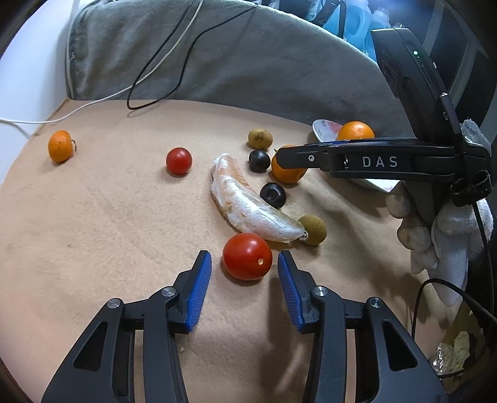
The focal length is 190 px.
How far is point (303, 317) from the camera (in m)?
0.065
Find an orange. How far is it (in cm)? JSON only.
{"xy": [353, 130], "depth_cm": 25.2}
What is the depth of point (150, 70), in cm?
21.9
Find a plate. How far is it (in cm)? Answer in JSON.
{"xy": [325, 130], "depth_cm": 28.9}
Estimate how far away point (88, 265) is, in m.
0.094
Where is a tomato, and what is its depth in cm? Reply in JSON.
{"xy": [247, 256], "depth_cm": 10.7}
